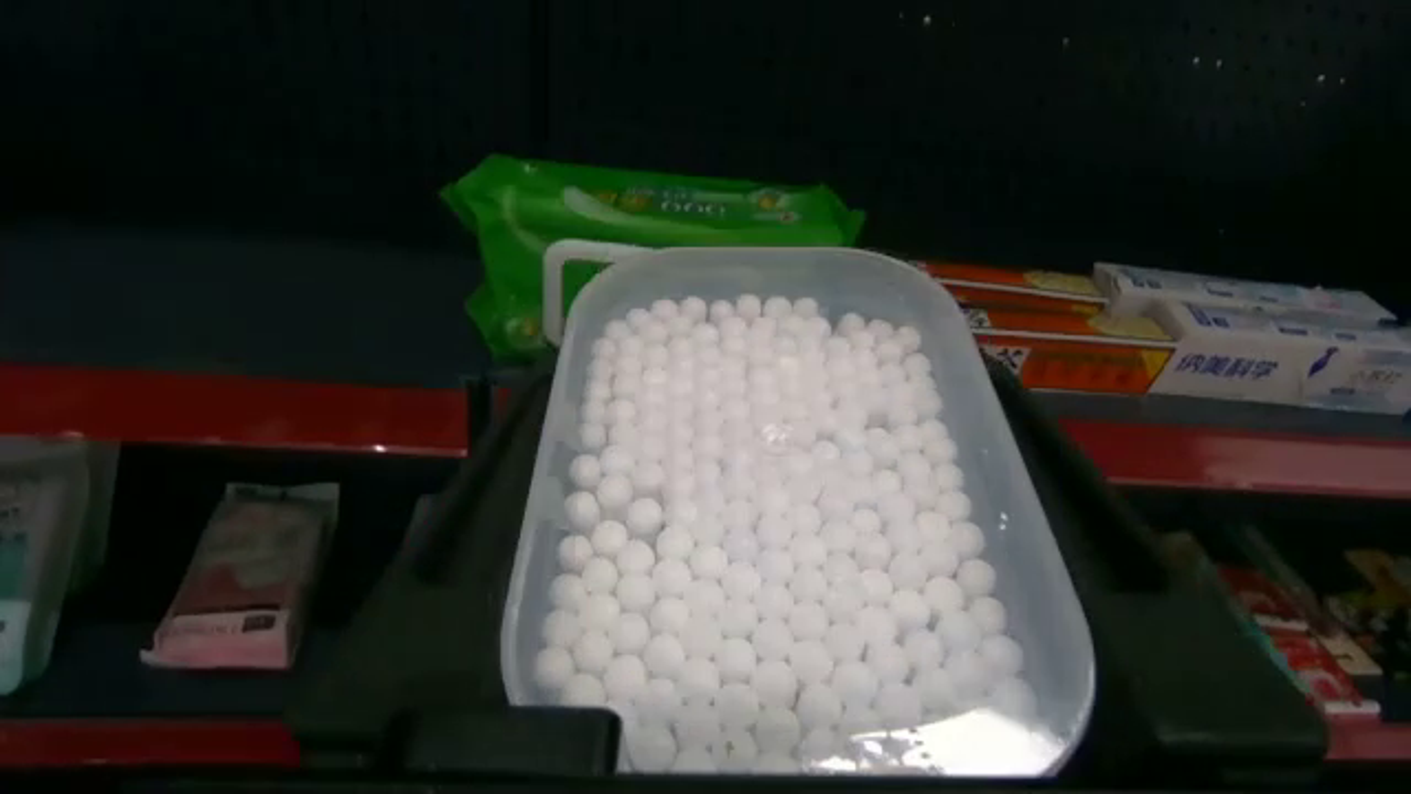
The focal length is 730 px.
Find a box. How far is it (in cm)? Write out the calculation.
Pixel: (1070, 351)
Edge pixels: (1065, 390), (1071, 315)
Span in pixels = sqrt((1071 - 1065)^2 + (390 - 315)^2) = 75 px
Actual span ≈ 4.8 cm
Depth = focal length * actual span / span in pixels = 730 * 4.8 / 75 = 46.7 cm
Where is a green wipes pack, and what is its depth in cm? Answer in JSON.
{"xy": [532, 201], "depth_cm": 36.7}
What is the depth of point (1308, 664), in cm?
81.5
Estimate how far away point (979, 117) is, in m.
0.642
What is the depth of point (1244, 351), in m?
0.468
